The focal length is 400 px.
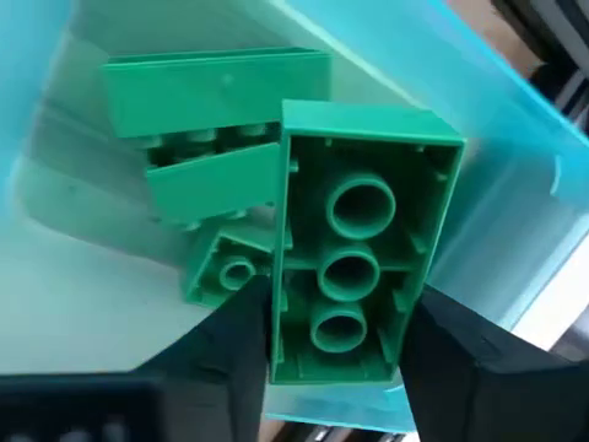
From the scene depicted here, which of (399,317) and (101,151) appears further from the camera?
(101,151)

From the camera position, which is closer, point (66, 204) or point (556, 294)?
point (66, 204)

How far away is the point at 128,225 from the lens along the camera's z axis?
0.153m

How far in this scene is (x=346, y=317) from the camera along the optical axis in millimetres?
96

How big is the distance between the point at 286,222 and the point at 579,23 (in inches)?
6.70

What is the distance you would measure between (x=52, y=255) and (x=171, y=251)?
0.043 m

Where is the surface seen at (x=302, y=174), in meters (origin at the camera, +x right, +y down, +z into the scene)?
(0.002, -0.009, 0.081)

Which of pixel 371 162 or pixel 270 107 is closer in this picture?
pixel 371 162

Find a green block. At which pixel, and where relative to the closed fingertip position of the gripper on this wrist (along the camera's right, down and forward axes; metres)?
(356,257), offset (0.003, -0.011, -0.022)

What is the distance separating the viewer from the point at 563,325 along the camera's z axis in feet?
0.932

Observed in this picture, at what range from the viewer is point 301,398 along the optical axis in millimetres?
146

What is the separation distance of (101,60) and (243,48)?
47 mm

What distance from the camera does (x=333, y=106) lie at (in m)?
0.082

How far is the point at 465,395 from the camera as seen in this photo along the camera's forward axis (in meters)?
0.063

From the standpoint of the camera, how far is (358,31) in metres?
0.147

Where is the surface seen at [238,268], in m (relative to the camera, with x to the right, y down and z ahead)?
(-0.023, 0.020, 0.167)

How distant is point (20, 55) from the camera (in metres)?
0.120

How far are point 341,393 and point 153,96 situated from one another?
0.122m
